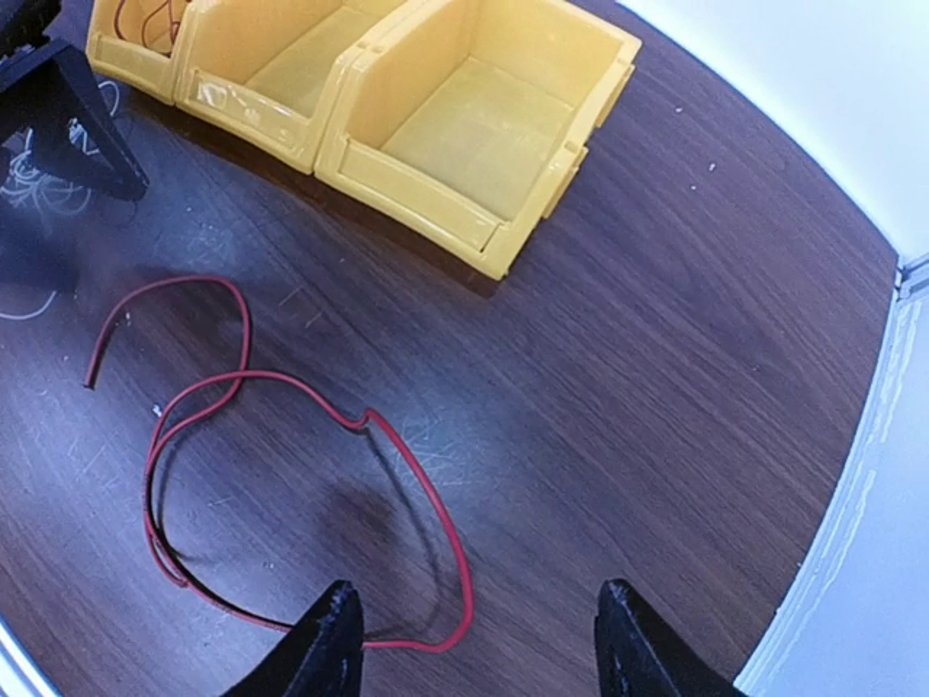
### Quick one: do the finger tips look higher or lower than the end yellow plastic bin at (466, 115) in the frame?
Lower.

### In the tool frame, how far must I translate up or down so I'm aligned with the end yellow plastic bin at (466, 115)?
10.5 centimeters up.

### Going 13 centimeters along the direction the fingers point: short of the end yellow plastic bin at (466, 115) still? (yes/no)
Yes.

